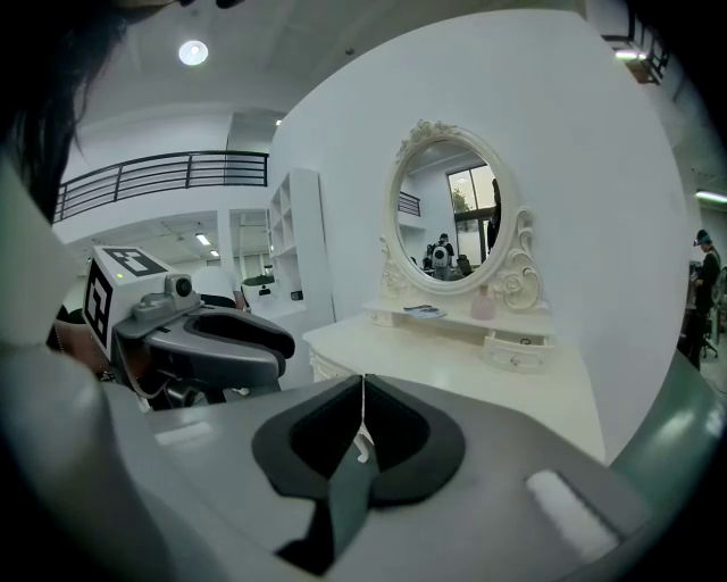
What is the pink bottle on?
the dressing table's raised shelf
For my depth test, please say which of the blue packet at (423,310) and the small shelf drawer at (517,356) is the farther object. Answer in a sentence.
As for the blue packet at (423,310) and the small shelf drawer at (517,356), the farther away is the blue packet.
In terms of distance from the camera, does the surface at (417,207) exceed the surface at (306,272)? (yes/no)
no
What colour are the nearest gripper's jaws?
black
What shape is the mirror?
oval
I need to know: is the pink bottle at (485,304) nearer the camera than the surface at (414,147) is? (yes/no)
yes
